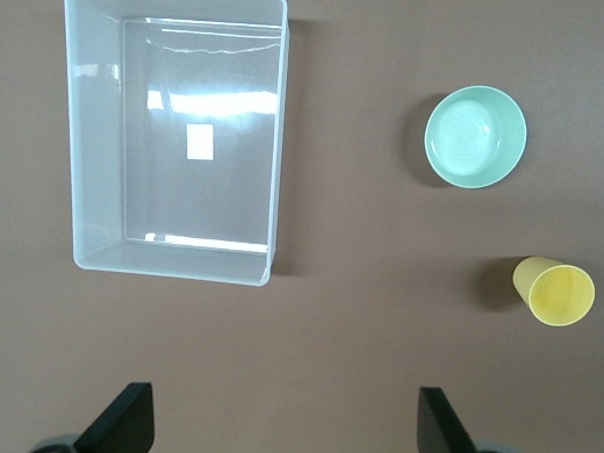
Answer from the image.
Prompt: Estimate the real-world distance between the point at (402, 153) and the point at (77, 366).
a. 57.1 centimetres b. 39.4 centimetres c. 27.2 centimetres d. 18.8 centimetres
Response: a

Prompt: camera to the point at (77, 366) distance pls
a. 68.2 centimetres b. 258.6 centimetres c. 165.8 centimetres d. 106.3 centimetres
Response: a

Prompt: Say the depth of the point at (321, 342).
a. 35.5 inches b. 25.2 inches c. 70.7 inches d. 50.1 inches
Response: b

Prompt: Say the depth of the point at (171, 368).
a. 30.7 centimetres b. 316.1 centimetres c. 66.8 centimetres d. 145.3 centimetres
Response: c

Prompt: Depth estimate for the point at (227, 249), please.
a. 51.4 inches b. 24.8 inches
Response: b

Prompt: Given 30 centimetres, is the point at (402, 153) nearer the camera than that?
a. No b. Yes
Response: a

